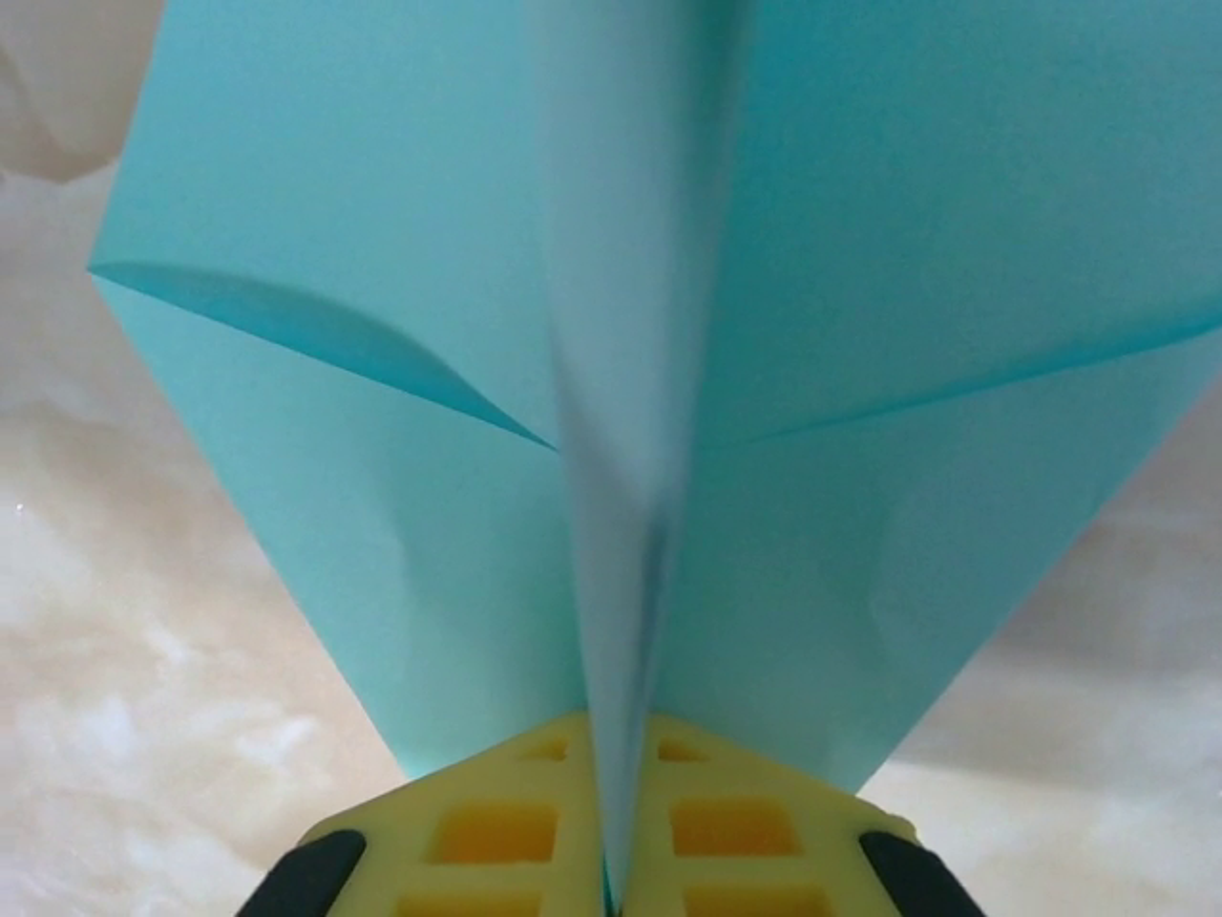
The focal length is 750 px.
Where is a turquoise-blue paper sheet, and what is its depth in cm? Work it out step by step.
Pixel: (634, 358)
Edges: (203, 447), (1152, 447)
Apparent size = 1152 - 203 = 949 px
Actual size ≈ 11.1 cm
Distance = focal length × actual size / apparent size = 750 × 11.1 / 949 = 8.8 cm
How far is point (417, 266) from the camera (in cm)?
8.3
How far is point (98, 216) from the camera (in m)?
0.088
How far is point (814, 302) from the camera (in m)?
0.079
